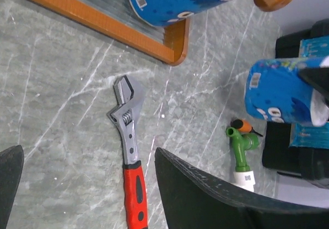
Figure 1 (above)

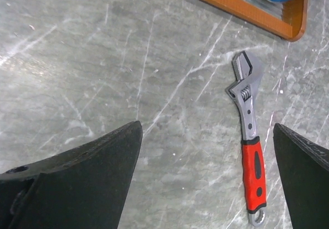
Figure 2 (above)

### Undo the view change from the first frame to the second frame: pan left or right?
Right.

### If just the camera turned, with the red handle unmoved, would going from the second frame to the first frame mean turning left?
No.

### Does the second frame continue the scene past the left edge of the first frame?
Yes.

